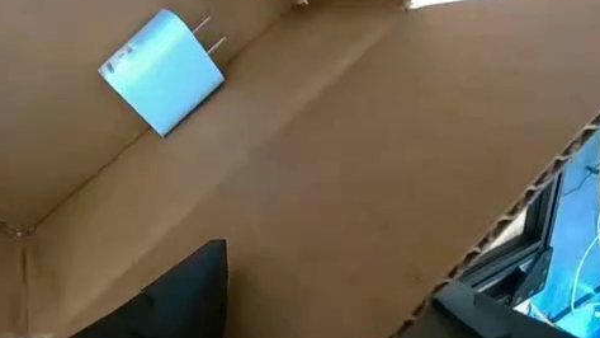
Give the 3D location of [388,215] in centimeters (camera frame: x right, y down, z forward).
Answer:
(2.0, 1.1, 9.7)

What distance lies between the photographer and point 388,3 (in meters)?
0.189

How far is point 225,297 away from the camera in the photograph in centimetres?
9.3

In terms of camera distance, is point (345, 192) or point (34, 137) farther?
point (34, 137)

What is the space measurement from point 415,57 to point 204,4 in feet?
0.401

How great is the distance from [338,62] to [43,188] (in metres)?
0.156

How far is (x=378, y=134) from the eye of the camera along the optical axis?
0.122 m

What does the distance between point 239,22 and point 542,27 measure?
151 mm

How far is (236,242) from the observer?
11.7 centimetres

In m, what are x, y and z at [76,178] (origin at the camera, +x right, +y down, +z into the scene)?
(-0.117, 0.005, 0.205)

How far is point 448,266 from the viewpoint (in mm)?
80

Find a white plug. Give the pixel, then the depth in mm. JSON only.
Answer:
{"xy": [163, 74], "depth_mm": 191}

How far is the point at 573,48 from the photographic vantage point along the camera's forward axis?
0.356ft

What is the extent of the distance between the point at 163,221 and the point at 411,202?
9.0cm

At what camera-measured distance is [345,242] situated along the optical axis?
0.319 feet

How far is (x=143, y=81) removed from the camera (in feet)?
0.617

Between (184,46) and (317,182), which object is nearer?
(317,182)
